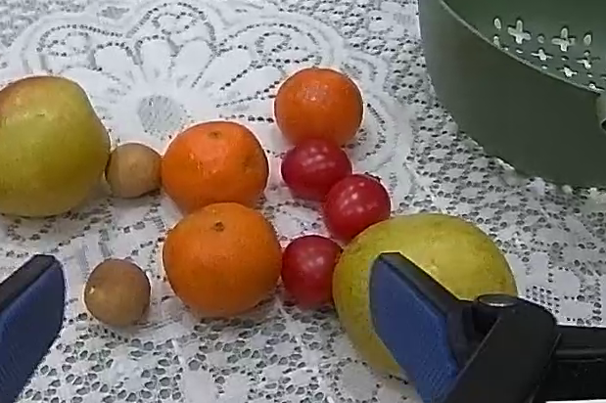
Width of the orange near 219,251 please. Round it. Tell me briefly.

About 5 cm.

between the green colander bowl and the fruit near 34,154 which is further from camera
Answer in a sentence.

The green colander bowl, it's more distant.

